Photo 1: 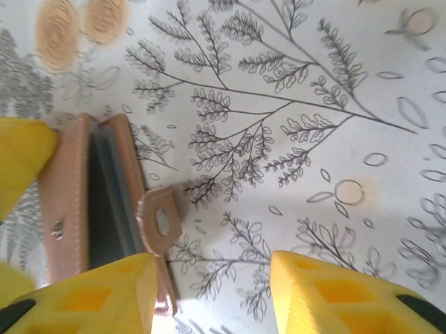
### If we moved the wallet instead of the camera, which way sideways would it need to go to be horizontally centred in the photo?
right

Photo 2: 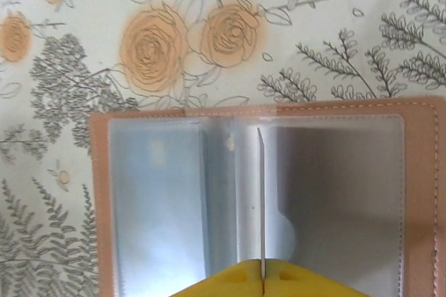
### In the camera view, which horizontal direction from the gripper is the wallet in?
right

